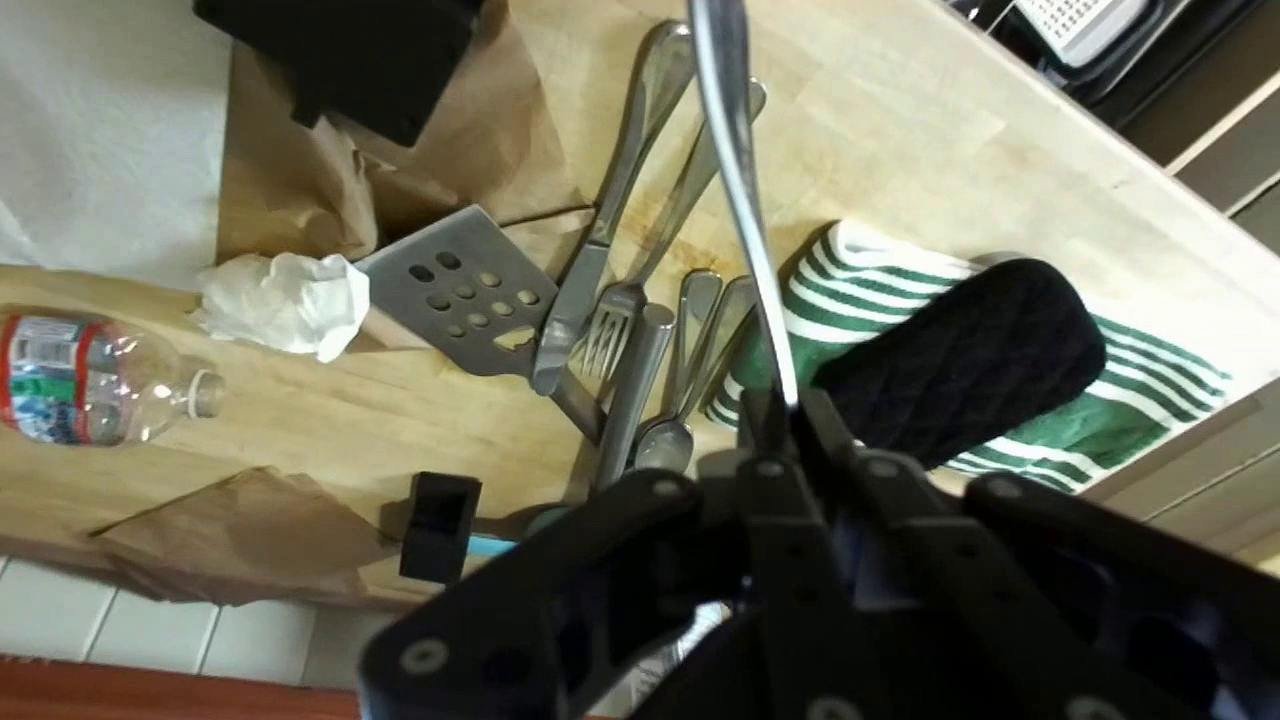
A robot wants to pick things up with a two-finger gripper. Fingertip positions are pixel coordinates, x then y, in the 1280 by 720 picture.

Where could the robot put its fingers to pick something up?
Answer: [[393, 519], [482, 527]]

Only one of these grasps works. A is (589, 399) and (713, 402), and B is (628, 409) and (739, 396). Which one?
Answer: A

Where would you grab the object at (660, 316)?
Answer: [[593, 389], [714, 387]]

